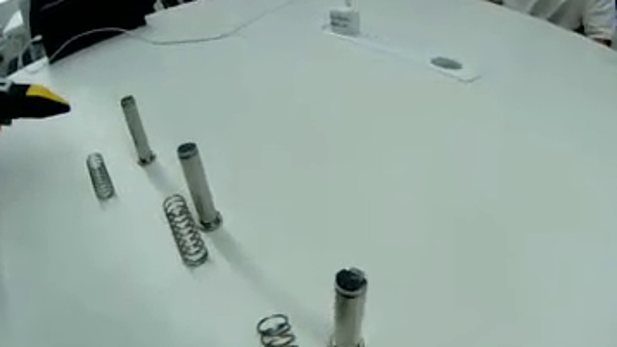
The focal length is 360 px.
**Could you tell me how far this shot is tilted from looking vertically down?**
51 degrees

